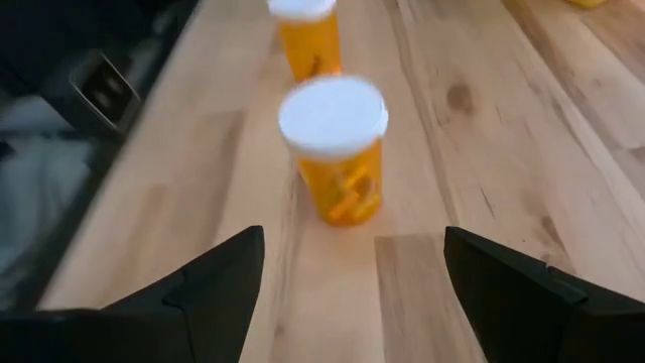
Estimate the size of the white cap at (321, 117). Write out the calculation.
Actual span ≈ 4.8 cm
Edges: (279, 117), (387, 117)
Apparent span = 387 - 279 = 108 px
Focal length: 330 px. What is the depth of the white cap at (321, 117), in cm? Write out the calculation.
Depth = focal length · actual span / apparent span = 330 · 4.8 / 108 = 14.7 cm
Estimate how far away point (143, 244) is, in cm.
20.4
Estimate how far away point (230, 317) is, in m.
0.078
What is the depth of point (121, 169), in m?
0.256
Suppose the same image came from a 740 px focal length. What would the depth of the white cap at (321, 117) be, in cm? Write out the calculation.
Depth = focal length · actual span / apparent span = 740 · 4.8 / 108 = 32.9 cm
